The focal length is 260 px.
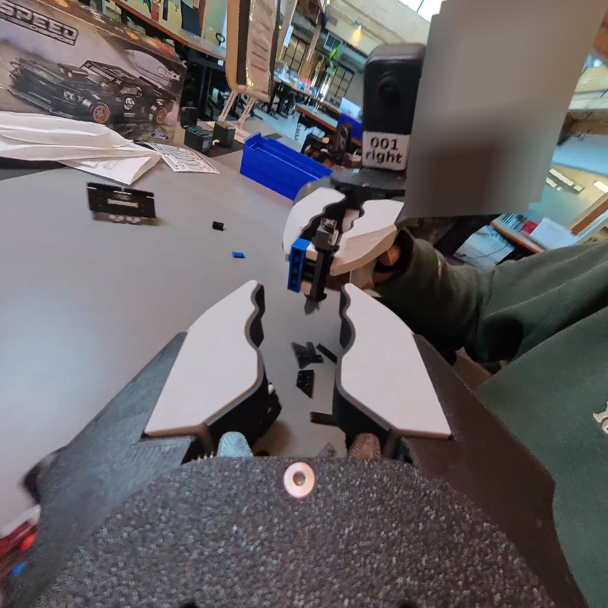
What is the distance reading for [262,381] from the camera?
7.3cm

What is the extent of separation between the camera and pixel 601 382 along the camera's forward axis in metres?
0.192

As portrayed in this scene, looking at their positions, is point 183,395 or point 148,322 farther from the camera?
point 148,322

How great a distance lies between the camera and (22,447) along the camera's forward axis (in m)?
0.141

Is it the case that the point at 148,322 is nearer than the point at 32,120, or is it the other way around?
the point at 148,322

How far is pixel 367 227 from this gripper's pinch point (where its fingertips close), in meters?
0.056

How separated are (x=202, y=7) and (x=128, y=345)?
575.1cm

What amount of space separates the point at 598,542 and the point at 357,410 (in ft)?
0.663

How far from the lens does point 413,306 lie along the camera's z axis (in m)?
0.320

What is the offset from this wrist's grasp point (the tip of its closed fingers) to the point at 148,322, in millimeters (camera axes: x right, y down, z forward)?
(-137, 26, 82)

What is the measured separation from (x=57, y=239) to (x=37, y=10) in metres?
0.304

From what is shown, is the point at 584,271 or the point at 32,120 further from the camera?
the point at 32,120

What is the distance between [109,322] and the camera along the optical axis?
0.694 ft

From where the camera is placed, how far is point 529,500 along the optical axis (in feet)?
0.165

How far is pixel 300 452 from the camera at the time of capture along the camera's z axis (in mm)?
202

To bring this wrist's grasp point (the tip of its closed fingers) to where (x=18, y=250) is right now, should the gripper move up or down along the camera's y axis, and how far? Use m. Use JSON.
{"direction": "up", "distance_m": 0.037}

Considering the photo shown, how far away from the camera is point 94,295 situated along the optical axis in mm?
222

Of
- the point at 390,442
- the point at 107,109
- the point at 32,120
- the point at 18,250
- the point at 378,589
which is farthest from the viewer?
the point at 107,109

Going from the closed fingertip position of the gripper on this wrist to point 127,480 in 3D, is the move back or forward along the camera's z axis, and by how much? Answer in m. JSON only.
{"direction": "back", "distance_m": 0.092}

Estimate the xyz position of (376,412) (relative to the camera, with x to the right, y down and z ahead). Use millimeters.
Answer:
(19, 28, 66)

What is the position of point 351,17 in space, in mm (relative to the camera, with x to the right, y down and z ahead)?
(878, -5312, 4731)

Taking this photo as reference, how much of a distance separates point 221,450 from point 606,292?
13.44 inches

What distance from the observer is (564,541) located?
15.4cm

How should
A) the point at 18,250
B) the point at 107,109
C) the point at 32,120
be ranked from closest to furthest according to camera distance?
the point at 18,250, the point at 32,120, the point at 107,109

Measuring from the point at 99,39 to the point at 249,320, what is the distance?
520 millimetres

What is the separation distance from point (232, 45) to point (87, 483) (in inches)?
44.92

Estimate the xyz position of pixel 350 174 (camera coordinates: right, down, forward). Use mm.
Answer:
(41, -115, 227)
